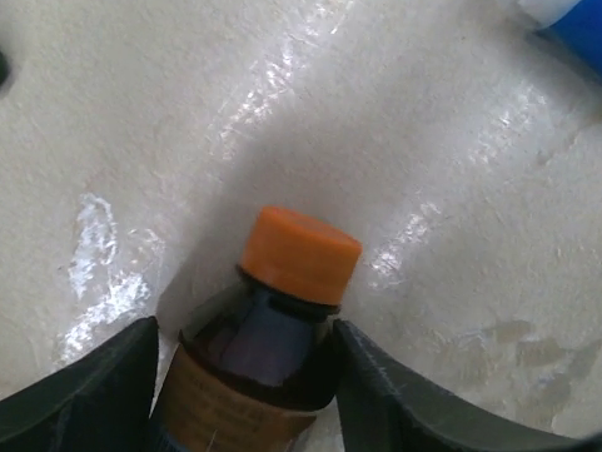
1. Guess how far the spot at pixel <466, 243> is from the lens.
0.152 m
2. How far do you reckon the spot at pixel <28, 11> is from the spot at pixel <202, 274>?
0.091 m
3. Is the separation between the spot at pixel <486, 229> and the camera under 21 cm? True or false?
True
